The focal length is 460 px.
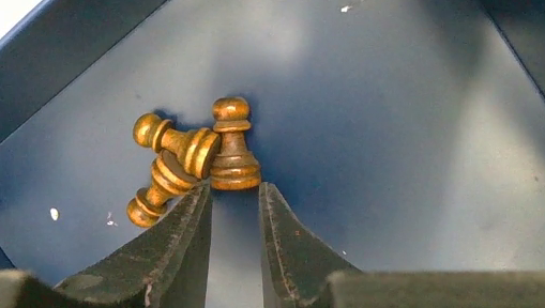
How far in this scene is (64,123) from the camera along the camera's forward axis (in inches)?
6.23

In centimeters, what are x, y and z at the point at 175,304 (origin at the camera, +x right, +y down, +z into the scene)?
(-1.8, 2.8, 8.7)

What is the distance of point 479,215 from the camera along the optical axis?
14.4 cm

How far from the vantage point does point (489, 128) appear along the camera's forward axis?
0.449ft

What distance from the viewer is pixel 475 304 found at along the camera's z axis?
0.034m

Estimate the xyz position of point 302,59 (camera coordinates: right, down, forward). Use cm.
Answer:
(0.9, -2.9, 14.0)

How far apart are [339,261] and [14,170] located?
0.134m

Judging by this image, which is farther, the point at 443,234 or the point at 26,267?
the point at 26,267

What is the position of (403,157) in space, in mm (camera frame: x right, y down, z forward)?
(40, 1, 143)

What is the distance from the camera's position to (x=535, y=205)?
140mm

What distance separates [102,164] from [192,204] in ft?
0.180

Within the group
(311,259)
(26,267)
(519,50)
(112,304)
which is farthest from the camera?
(26,267)

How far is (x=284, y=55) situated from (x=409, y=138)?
0.149 ft

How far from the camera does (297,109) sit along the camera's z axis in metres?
0.144

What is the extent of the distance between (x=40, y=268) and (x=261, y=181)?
0.096 metres

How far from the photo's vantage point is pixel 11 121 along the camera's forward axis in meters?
0.149

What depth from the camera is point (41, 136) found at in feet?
0.527

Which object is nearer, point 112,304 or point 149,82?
point 112,304

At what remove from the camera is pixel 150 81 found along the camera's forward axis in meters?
0.150

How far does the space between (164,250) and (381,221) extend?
0.081 metres

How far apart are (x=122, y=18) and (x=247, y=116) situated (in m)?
0.047

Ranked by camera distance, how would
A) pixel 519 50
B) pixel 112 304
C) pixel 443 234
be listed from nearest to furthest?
pixel 112 304, pixel 519 50, pixel 443 234

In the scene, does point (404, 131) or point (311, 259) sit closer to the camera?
point (311, 259)
